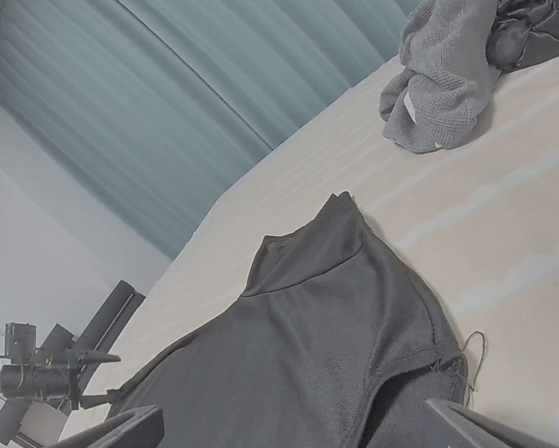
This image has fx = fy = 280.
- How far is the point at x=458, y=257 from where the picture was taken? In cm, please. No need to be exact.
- 16 cm
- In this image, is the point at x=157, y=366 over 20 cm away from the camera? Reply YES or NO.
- YES
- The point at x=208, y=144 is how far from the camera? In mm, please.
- 1802 mm
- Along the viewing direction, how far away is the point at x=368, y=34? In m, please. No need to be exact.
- 1.18 m
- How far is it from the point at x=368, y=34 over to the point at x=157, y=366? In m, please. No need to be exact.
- 1.48 m
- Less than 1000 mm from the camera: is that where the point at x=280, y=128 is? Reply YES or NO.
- NO
